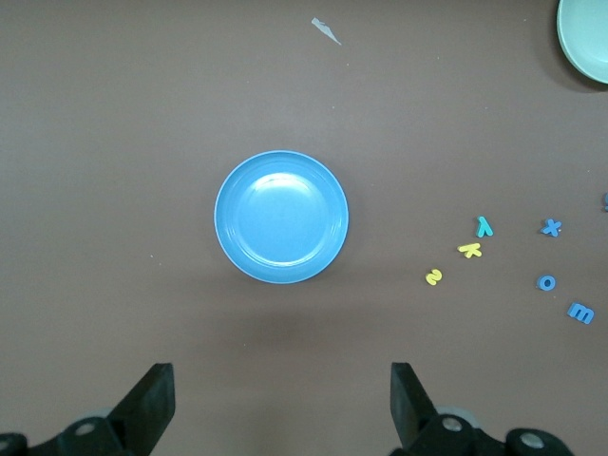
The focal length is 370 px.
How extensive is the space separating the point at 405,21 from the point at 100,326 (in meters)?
0.66

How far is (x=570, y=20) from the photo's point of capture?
53.8cm

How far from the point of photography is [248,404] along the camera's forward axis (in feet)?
1.96

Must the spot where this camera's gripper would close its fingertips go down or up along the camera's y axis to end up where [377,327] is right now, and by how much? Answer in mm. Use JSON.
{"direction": "down", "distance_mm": 89}

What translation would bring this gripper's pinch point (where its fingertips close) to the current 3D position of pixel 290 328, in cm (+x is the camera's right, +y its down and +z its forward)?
(-1.6, 9.0, 42.1)

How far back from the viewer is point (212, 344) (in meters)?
0.58

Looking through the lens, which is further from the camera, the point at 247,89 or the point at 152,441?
the point at 247,89

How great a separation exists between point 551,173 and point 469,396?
0.38m

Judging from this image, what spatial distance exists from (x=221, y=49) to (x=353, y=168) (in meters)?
0.26

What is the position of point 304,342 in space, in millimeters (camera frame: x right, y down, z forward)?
(-4, 176, 588)

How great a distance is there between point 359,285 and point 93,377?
453 millimetres

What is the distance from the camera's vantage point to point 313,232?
1.848 feet

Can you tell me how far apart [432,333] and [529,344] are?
163mm

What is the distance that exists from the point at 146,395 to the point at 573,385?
71.9cm

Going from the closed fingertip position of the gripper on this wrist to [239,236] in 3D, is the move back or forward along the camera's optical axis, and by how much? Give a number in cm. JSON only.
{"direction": "forward", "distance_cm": 39.4}

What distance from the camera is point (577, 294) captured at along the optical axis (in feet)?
1.93

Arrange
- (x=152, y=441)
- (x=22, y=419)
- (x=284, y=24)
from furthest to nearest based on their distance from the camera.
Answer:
(x=22, y=419) → (x=284, y=24) → (x=152, y=441)

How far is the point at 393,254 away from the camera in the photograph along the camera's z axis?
576 mm

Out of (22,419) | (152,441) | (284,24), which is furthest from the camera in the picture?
(22,419)

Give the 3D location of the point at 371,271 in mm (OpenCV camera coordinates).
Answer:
(102, 61, 578)

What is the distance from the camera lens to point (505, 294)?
58.7 centimetres

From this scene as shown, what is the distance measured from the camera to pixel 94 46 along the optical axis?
21.01 inches

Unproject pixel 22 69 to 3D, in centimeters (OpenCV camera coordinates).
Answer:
(-41.7, -23.8, 53.6)

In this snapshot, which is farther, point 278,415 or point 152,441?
point 278,415

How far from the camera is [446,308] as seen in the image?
58.7 cm

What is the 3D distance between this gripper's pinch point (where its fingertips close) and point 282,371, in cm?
45.8
